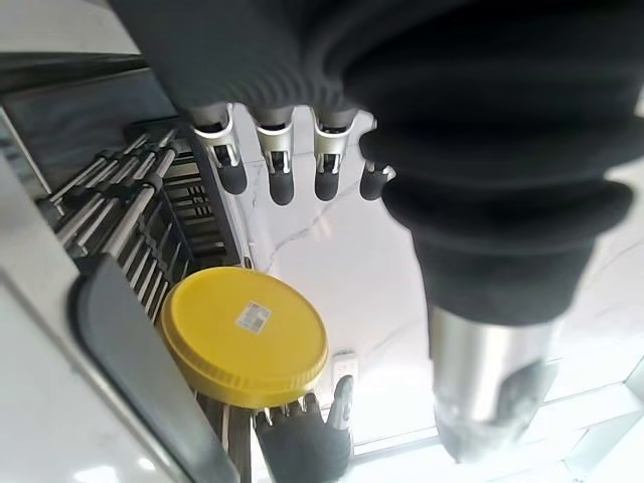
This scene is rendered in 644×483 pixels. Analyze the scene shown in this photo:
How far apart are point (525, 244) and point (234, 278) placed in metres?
0.390

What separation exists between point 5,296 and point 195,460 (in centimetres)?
15.0

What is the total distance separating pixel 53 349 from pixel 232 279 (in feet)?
0.992

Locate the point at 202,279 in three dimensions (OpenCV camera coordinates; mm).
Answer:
(-153, 26, 380)

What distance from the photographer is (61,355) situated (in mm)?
108

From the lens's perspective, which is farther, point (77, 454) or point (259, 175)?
point (259, 175)

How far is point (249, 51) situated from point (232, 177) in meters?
0.111

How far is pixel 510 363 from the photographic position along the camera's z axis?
70 millimetres

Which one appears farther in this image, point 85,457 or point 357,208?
point 357,208

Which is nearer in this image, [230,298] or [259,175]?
[230,298]

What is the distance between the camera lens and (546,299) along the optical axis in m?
0.060

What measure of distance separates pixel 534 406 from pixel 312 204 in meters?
0.591

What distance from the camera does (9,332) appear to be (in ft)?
0.292

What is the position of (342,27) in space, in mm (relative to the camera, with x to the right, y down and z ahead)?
(2, -36, 50)

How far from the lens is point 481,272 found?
6.0 cm

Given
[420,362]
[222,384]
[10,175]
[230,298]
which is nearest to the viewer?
[10,175]

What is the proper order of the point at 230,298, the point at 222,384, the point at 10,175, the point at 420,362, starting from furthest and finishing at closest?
the point at 420,362 > the point at 230,298 > the point at 222,384 > the point at 10,175

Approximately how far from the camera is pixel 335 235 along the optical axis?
0.694 metres

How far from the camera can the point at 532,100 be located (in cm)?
4.5

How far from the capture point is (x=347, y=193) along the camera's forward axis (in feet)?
2.123

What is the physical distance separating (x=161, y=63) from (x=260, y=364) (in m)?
0.283

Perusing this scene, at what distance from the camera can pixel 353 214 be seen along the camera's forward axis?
2.216ft

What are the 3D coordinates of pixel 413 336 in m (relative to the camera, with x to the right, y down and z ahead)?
(0.250, 0.234, 0.926)
